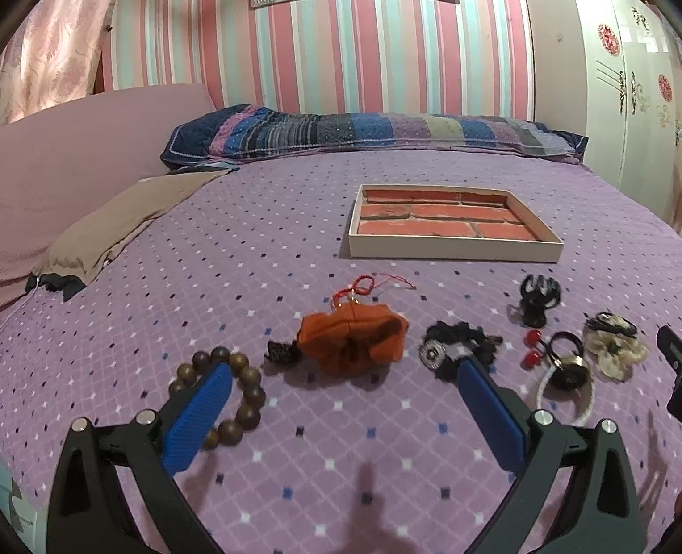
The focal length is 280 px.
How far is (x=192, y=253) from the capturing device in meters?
0.438

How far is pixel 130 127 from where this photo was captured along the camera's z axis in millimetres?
849

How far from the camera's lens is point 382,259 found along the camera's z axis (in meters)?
0.379

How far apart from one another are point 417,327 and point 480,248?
170mm

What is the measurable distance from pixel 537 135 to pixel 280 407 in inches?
65.98

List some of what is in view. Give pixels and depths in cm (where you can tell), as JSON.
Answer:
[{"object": "metal charm", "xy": [433, 355], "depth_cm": 22.1}, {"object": "red cord", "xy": [371, 284]}, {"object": "tray", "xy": [452, 249], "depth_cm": 35.6}, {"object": "striped pillow", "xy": [374, 130], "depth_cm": 106.7}, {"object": "purple bedspread", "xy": [297, 235], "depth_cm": 45.8}, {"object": "orange fabric scrunchie", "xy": [353, 341], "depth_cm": 20.4}]

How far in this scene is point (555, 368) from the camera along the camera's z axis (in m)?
0.170

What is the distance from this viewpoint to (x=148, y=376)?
22.0 centimetres

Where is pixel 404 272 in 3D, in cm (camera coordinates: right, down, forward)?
(8.2, -0.6, 34.8)

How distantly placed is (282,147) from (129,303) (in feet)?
3.251

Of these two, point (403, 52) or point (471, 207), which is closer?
point (471, 207)

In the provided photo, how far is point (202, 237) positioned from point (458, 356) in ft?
1.600

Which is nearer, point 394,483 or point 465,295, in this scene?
point 394,483

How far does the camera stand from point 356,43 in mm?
1281

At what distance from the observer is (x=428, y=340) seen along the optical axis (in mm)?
230

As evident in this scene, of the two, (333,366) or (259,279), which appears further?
(259,279)

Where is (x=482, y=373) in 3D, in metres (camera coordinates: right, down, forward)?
(0.053, 0.036, 0.089)

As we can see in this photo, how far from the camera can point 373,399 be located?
0.671 ft
